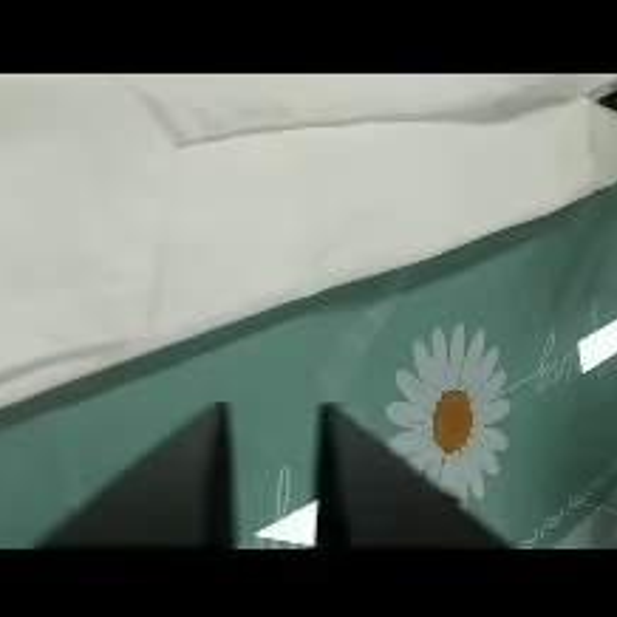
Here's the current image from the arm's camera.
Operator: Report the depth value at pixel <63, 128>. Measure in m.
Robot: 0.264 meters
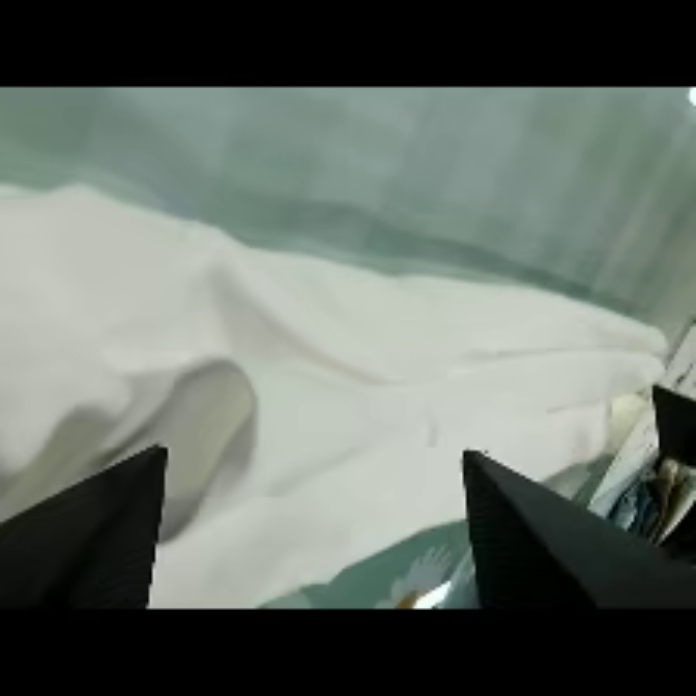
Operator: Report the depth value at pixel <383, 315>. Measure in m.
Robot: 0.302 meters
